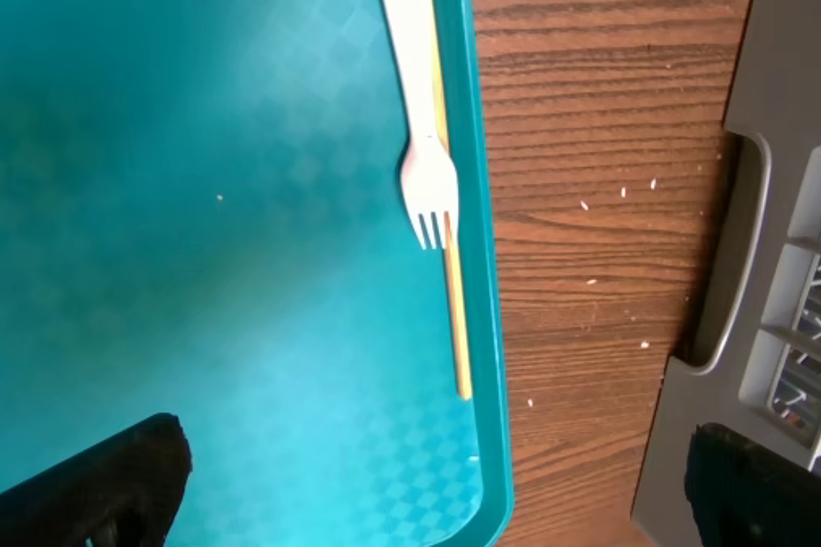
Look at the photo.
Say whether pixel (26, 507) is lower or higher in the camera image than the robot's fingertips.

lower

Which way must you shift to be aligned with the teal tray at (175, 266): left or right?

left

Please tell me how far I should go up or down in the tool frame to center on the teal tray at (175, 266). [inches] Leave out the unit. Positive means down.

1.3

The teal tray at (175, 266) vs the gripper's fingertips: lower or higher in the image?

higher

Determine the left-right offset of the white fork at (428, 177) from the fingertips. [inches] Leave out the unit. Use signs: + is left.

0.2

